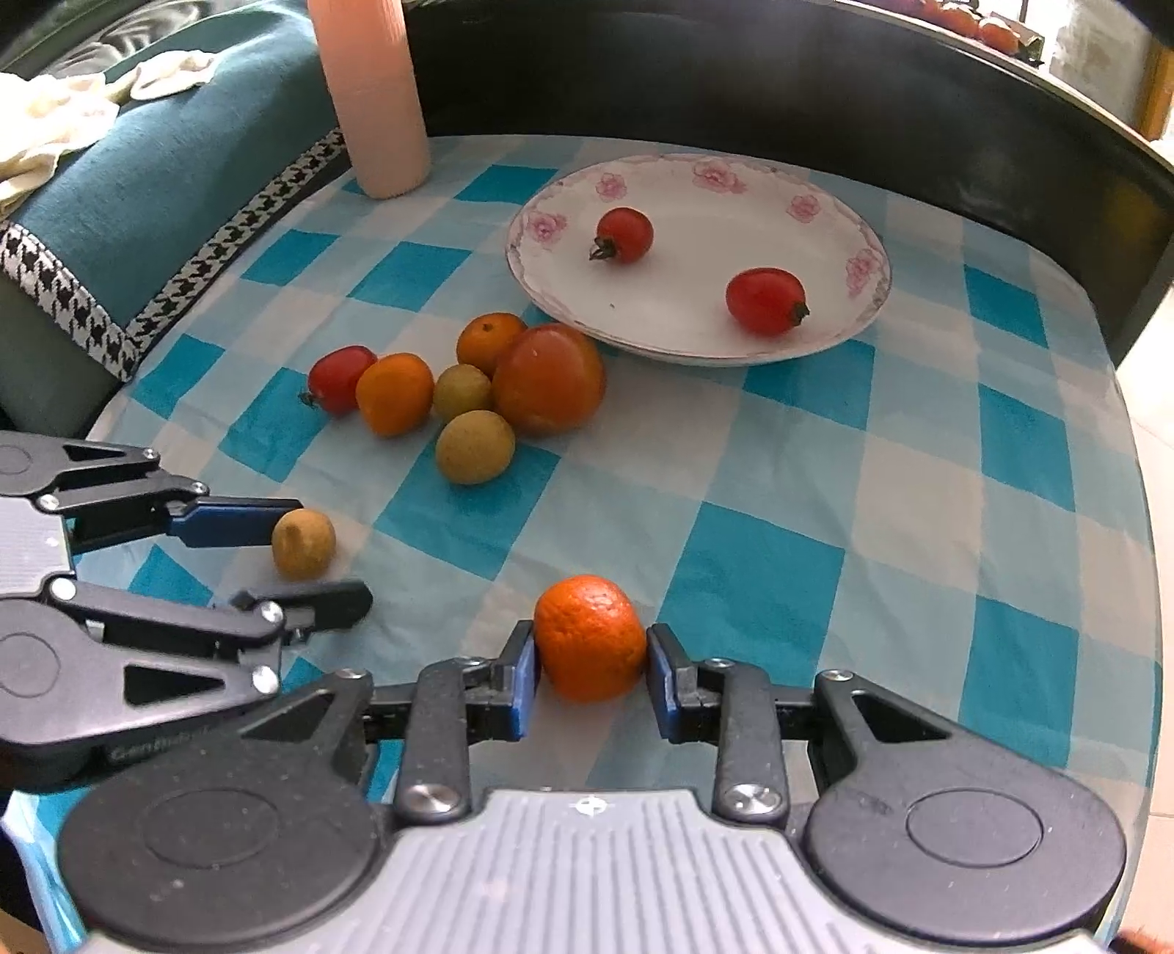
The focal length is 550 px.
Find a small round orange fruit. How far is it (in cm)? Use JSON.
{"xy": [588, 634], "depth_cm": 12.5}
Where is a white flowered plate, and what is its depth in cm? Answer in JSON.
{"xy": [723, 216], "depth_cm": 27.1}
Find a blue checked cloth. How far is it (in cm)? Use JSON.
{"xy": [919, 505], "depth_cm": 18.5}
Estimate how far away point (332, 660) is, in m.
0.174
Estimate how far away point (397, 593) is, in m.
0.185
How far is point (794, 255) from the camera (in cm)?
25.0
